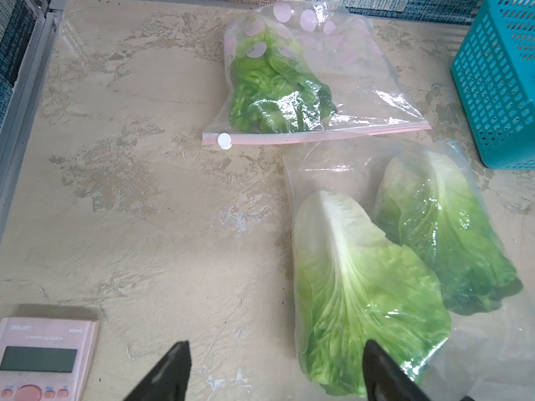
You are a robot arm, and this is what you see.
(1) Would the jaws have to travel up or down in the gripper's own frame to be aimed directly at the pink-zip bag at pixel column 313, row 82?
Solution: up
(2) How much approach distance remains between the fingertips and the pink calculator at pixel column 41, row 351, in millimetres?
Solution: 83 mm
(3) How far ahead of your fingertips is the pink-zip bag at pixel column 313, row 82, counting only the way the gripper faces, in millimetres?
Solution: 241 mm
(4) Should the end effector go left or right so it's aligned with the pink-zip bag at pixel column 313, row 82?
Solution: right
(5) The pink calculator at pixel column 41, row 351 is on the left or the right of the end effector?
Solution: left
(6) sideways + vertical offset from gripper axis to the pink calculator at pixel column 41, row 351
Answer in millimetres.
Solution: 214 mm left and 119 mm down
